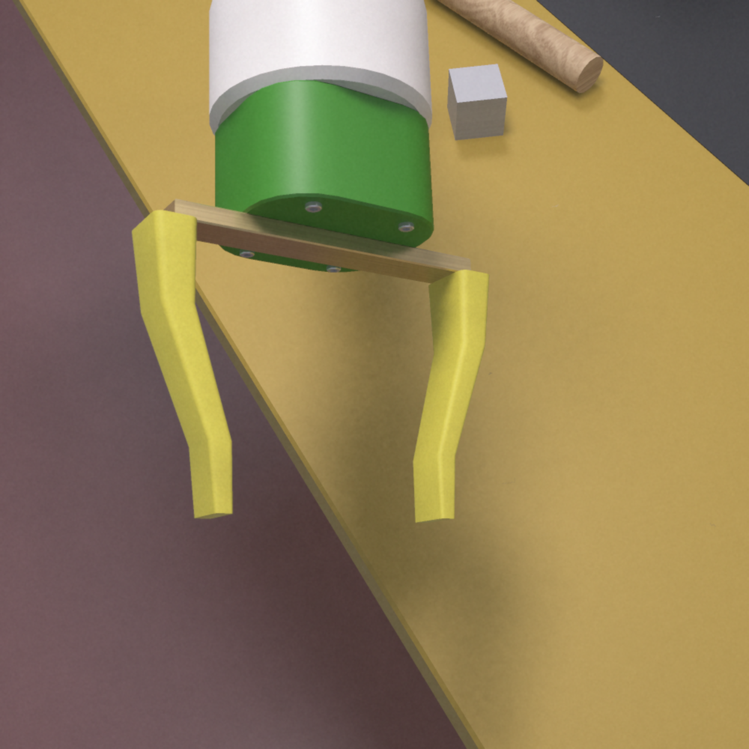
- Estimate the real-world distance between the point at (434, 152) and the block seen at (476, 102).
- 40 millimeters.
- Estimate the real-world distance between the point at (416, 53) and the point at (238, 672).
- 1084 millimeters.
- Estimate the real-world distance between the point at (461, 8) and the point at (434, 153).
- 123 millimeters.
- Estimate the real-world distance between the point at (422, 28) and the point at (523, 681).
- 271 millimeters.
